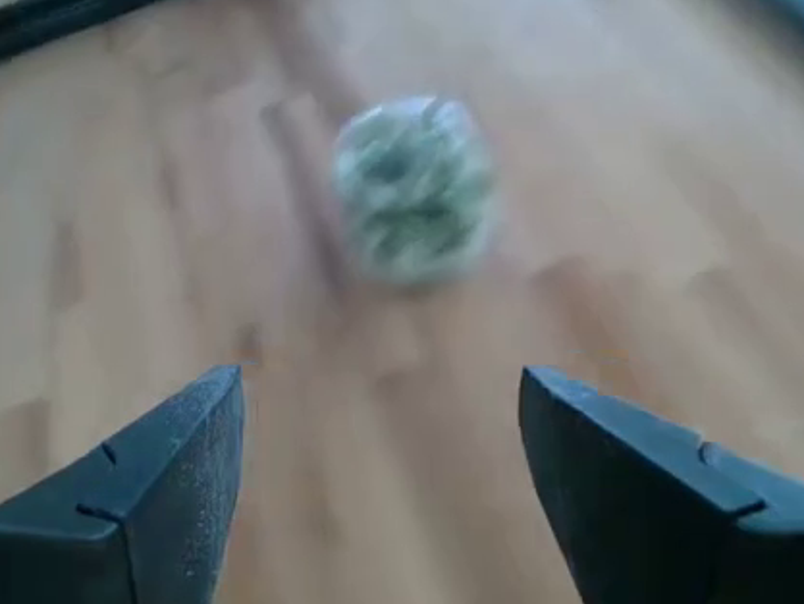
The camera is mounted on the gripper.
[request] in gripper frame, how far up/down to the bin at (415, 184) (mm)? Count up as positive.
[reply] -32
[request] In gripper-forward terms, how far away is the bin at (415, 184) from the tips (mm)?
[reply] 327
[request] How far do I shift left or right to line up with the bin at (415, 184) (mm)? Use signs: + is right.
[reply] +48
